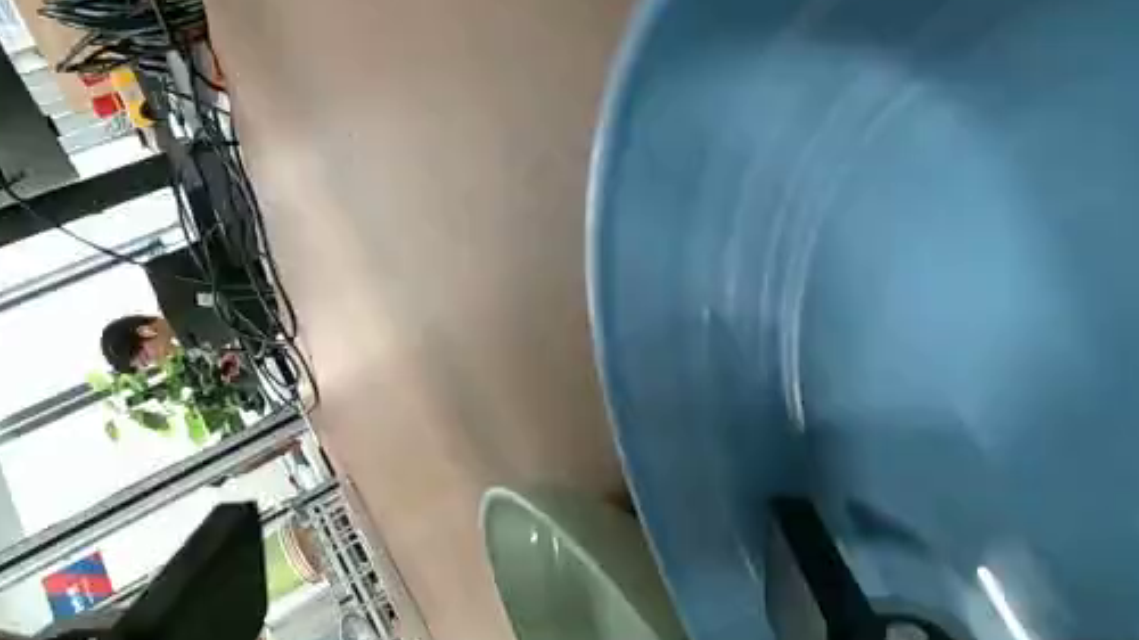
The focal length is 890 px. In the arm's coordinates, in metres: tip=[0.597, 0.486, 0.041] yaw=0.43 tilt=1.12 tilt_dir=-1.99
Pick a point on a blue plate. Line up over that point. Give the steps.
Blue plate: pixel (978, 224)
Going straight down, the gripper lands at: (726, 392)
Gap right in the image ≈ 0.032 m
Gap up in the image ≈ 0.072 m
Image right, in the arm's axes = (cos(yaw), sin(yaw)) = (cos(0.43), sin(0.43)) = (0.909, 0.417)
Image up, in the arm's axes = (-sin(yaw), cos(yaw)) = (-0.417, 0.909)
Move = gap right * image right + gap up * image up = 0.032 * (0.909, 0.417) + 0.072 * (-0.417, 0.909) = (-0.001, 0.079) m
Target = tip + move = (0.597, 0.486) + (-0.001, 0.079) = (0.596, 0.565) m
Distance to move = sqrt((-0.001)^2 + 0.079^2) = 0.079 m
Lined up before the move (within 0.02 m)? 0.079 >= 0.02, so no
